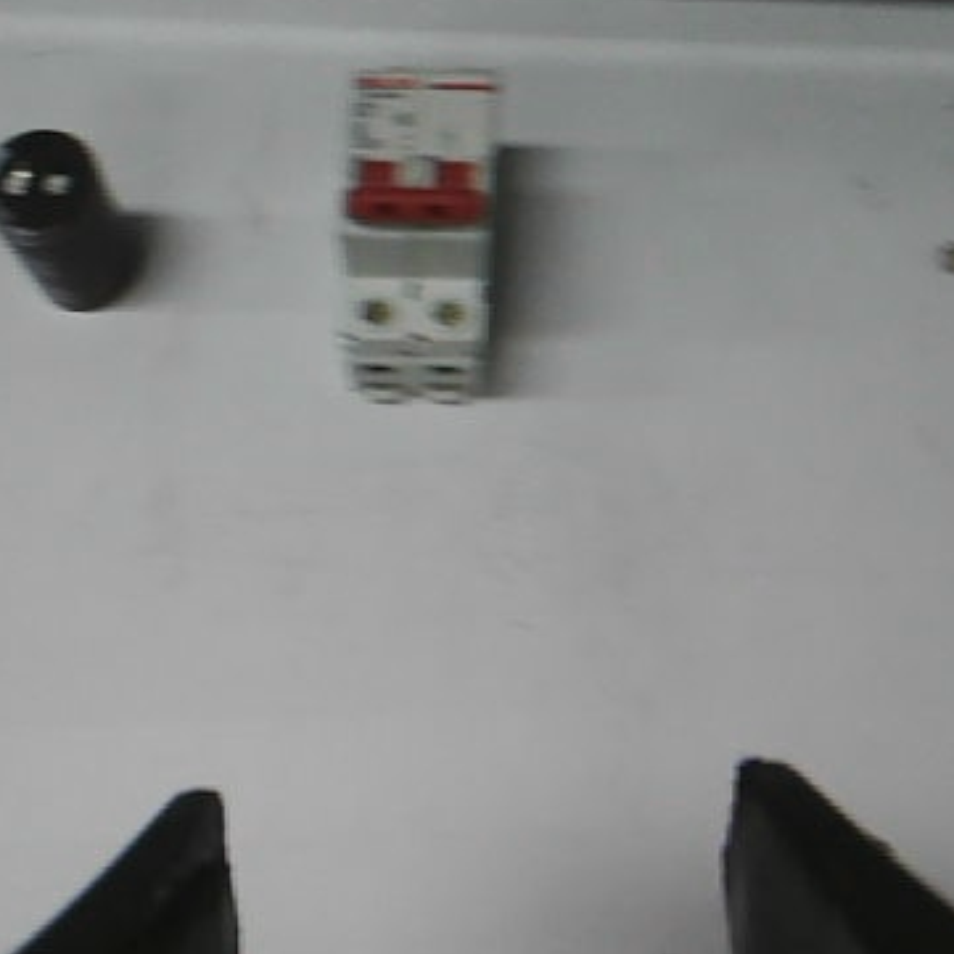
- To bring the black cylinder located at column 43, row 196 horizontally closer to the white breaker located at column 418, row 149, is moving it leftward in the image the wrong way?
- yes
- If the white breaker were nudged slightly to the left from the camera's view, would the white breaker and the black cylinder located at column 43, row 196 end up closer together or further apart?
- closer together
